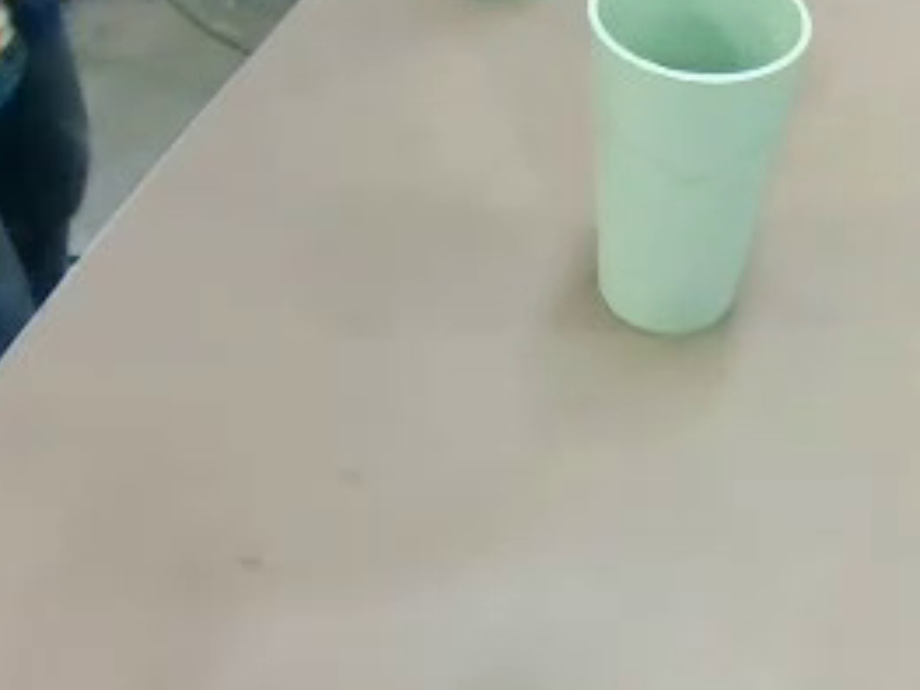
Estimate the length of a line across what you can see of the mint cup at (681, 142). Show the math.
Physical size ≈ 7.2 cm
Endpoints: (601, 146), (779, 139)
Size in pixels = √((779 − 601)² + (146 − 139)²) = 178 px
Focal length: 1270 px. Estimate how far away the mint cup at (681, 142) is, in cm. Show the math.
Distance = focal length × physical size ÷ size in pixels = 1270 × 7.2 ÷ 178 = 51.4 cm
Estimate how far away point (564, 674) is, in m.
0.489
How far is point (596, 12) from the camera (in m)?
0.477
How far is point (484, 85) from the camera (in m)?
0.704
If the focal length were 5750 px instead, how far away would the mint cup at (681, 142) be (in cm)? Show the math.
Distance = focal length × physical size ÷ size in pixels = 5750 × 7.2 ÷ 178 = 232.6 cm
